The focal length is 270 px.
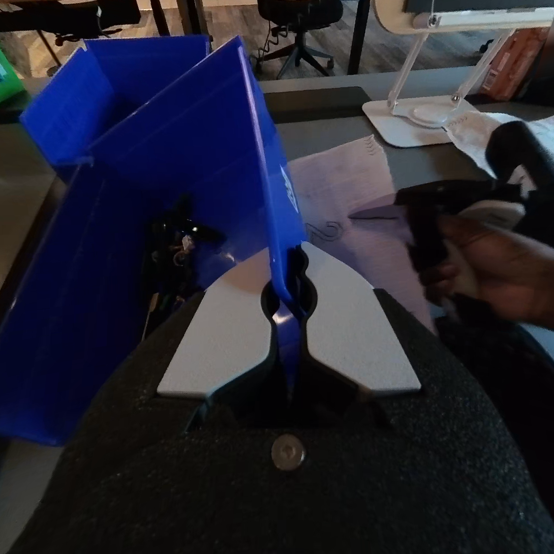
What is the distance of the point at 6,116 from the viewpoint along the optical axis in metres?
0.447

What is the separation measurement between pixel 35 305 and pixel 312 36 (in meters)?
3.608

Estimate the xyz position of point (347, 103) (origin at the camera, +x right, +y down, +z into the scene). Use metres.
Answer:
(0.147, -0.360, 0.533)

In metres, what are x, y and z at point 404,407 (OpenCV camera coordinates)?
(0.029, 0.029, 0.061)

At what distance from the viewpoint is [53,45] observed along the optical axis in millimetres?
2378

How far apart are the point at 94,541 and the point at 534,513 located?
70mm

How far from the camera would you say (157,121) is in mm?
290

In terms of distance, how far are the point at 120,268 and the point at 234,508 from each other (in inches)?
10.60

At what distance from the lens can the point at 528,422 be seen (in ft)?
0.681

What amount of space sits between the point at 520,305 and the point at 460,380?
0.188 metres

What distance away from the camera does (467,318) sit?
218mm

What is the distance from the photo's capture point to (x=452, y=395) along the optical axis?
0.203 ft

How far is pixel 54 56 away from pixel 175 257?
3.121 m

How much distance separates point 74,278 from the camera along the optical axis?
22.4 centimetres

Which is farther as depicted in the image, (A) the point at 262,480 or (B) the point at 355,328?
(B) the point at 355,328

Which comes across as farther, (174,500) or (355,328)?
(355,328)

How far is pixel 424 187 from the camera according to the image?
0.222 metres

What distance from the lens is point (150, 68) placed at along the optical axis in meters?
0.494

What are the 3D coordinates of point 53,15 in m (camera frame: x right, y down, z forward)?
(-1.034, -1.217, 1.239)

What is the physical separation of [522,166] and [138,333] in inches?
14.68

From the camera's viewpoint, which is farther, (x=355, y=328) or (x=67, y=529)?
(x=355, y=328)
